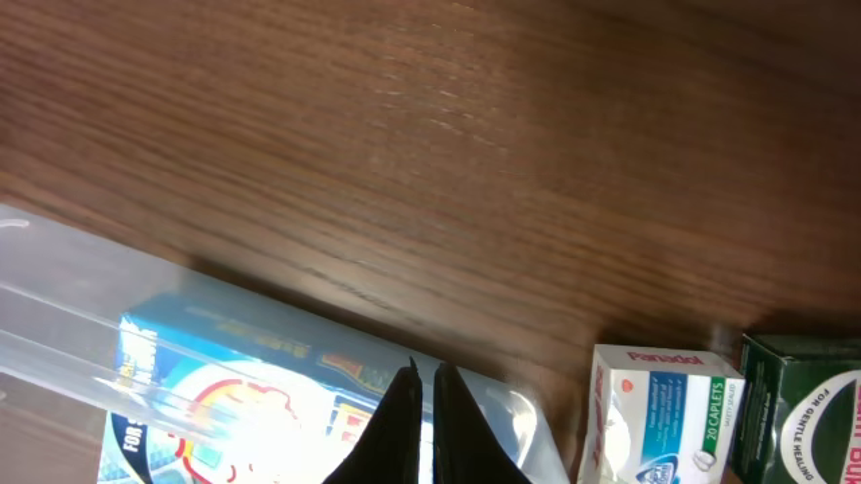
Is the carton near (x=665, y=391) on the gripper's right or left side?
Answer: right
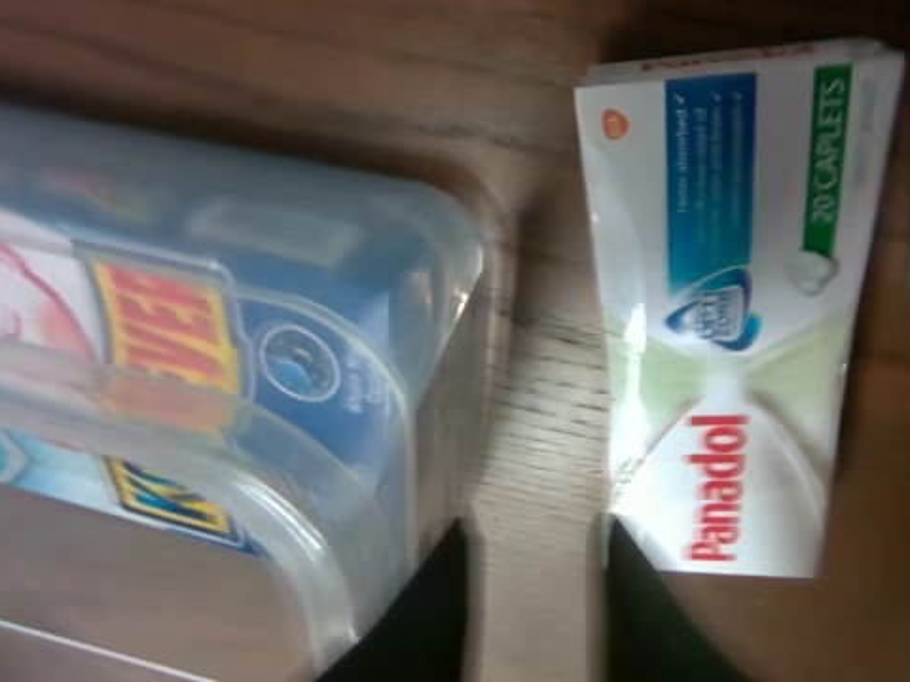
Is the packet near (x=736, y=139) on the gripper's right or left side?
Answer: right
